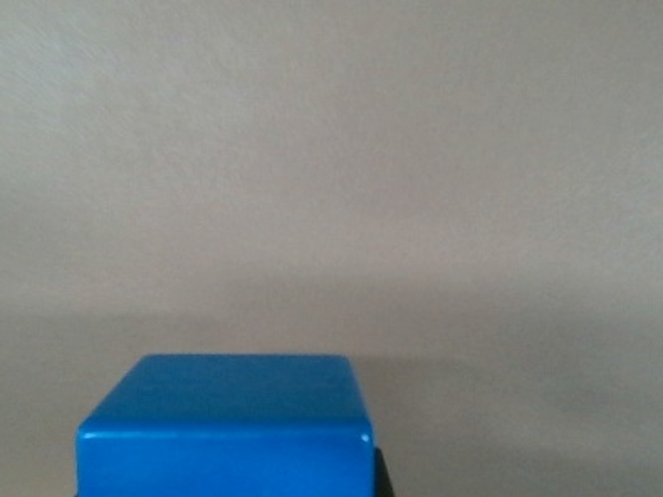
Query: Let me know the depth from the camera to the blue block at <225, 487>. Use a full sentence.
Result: From where the picture was taken, the blue block at <225, 487> is about 0.106 meters away.
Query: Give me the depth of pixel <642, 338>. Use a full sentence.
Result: Along the camera's viewing axis, pixel <642, 338> is 0.222 meters out.
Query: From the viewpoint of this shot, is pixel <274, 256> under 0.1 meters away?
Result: no
